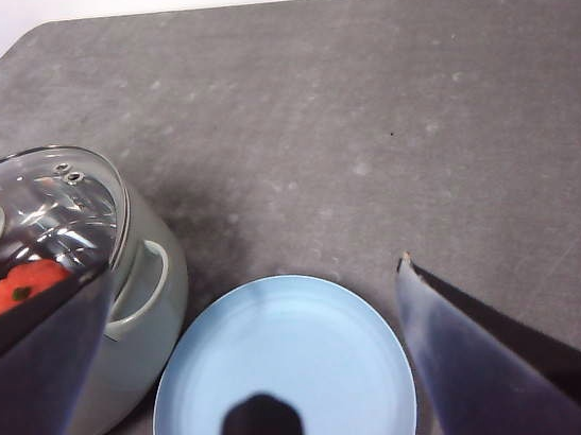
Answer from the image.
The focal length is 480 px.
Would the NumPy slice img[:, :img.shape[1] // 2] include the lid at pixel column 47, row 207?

yes

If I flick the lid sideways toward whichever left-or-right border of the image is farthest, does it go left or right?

right

